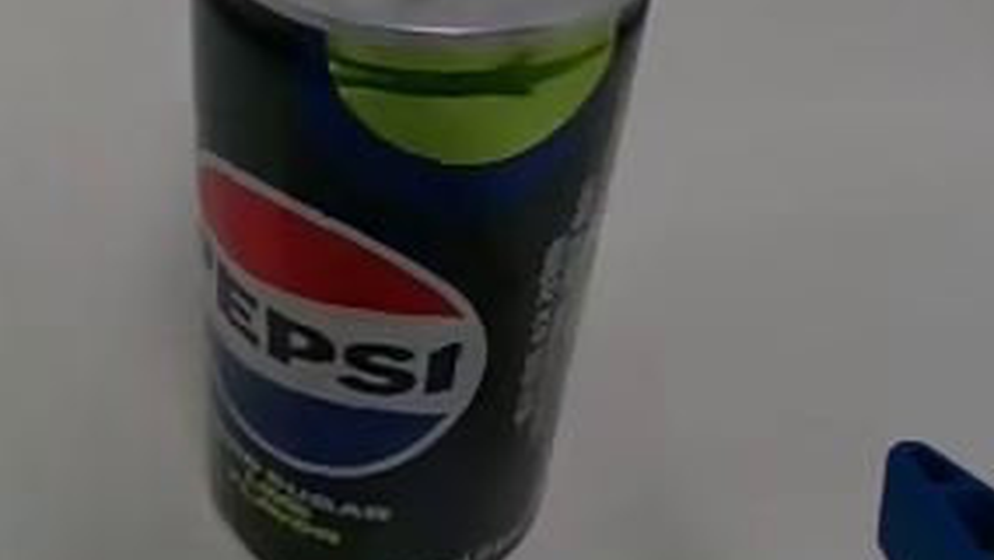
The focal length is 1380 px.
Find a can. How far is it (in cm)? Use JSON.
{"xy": [421, 197], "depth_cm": 14.5}
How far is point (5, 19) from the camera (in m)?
0.304
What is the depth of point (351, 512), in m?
0.182
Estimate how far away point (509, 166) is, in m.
0.144
